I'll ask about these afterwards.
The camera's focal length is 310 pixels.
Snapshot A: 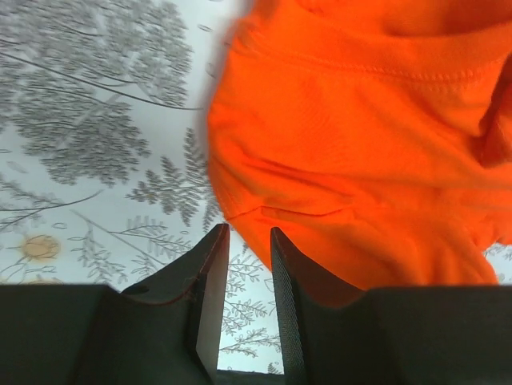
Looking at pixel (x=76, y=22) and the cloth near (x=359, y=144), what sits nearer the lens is pixel (x=76, y=22).
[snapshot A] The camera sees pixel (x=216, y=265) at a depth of 10.4 cm.
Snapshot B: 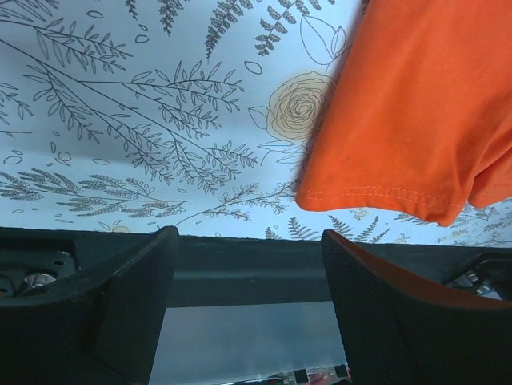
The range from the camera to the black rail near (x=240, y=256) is 25.9 cm.
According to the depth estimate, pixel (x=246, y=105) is 15.0 cm from the camera.
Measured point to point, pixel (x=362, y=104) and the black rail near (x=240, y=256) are 15.7 cm apart.
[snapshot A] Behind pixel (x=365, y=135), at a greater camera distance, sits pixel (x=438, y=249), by 5.5 cm.
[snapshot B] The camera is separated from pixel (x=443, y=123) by 17.4 cm.
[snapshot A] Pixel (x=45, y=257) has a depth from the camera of 18.9 cm.
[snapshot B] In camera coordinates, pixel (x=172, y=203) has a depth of 19.4 cm.
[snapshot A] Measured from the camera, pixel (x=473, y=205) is 21.0 cm away.
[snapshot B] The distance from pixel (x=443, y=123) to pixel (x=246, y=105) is 11.3 cm.
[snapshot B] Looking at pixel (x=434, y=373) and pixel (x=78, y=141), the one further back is pixel (x=78, y=141).
